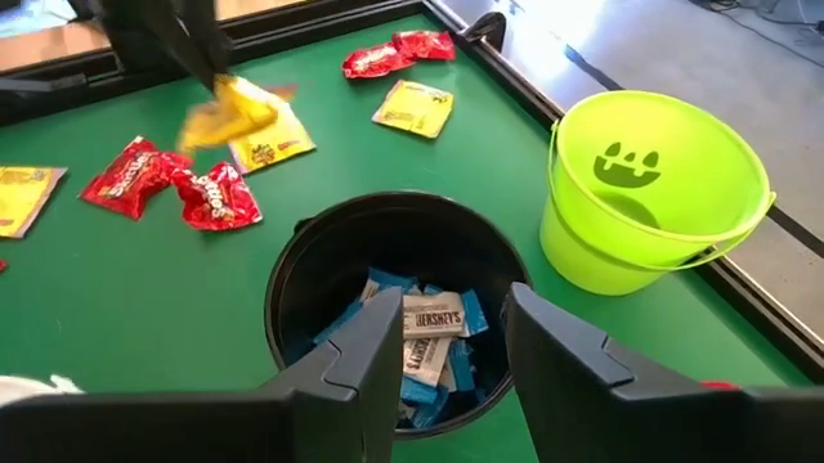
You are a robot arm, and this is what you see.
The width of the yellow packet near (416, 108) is 76 millimetres.
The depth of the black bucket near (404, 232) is 295 millimetres.
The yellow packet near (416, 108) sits 480 millimetres from the camera.
